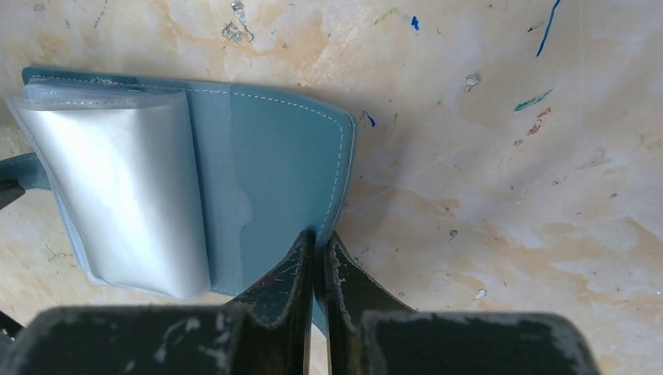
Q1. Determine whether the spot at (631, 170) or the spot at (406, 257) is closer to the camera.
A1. the spot at (631, 170)

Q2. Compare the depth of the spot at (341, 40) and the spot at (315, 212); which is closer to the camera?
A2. the spot at (341, 40)

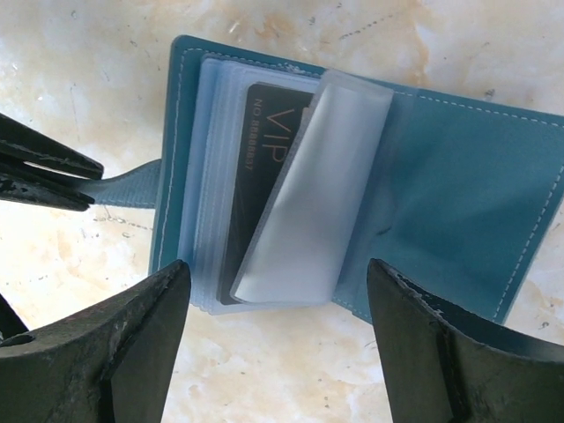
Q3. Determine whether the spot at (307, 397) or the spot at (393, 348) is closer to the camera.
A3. the spot at (393, 348)

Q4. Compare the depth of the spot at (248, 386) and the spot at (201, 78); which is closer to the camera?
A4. the spot at (201, 78)

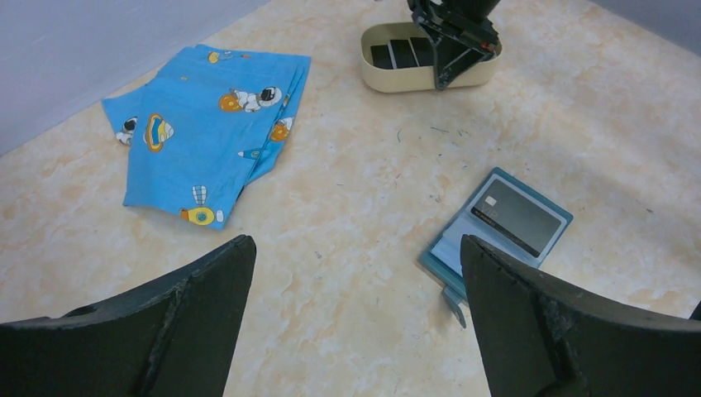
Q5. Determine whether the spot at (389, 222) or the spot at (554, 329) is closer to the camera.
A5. the spot at (554, 329)

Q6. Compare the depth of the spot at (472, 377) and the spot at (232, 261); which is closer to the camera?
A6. the spot at (232, 261)

